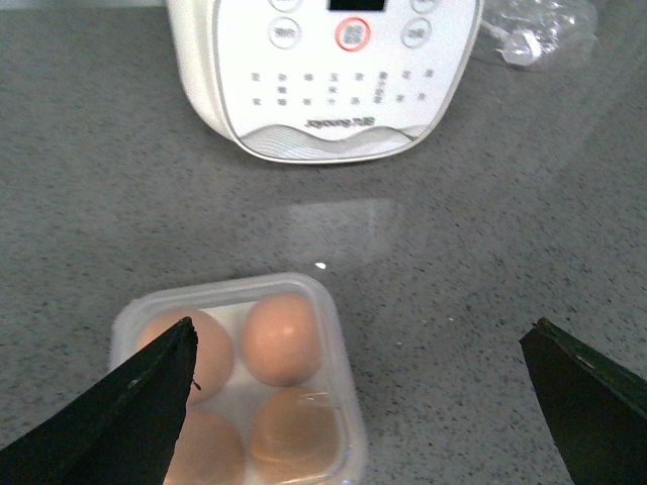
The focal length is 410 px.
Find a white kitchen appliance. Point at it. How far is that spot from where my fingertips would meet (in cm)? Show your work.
Where the fingertips would meet: at (358, 333), depth ≈ 10.2 cm
White kitchen appliance: at (306, 81), depth ≈ 23.6 cm
Ahead = object depth - fingertip depth = 23.6 - 10.2 = 13.4 cm
Right of the fingertips ≈ -1.9 cm
Down from the fingertips ≈ -11.9 cm
Straight-line distance = sqrt(ahead^2 + right^2 + down^2) = sqrt(13.4^2 + (-1.9)^2 + (-11.9)^2) = 18.0 cm
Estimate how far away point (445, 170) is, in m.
0.33
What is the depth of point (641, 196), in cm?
33.7
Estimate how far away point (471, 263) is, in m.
0.28
